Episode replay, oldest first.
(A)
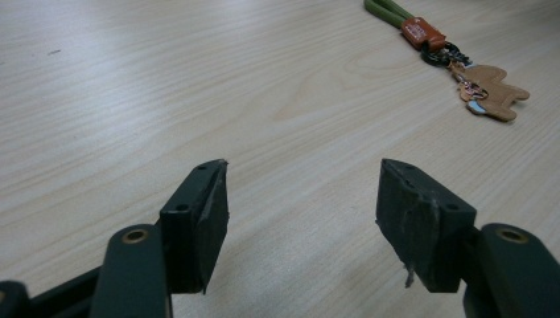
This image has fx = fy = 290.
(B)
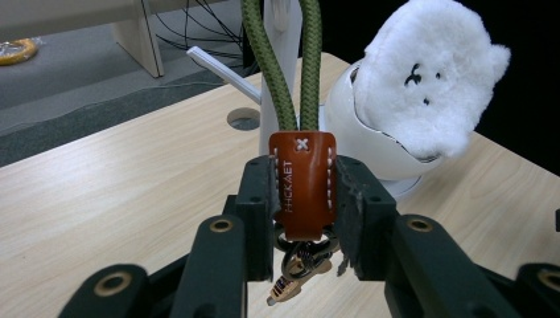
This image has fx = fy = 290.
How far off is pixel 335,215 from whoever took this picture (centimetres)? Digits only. 9.2
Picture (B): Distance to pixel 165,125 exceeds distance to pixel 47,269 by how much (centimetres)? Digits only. 13.3
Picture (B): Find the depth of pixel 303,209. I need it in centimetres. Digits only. 9.1
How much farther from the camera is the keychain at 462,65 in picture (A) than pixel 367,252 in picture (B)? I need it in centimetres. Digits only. 13.1
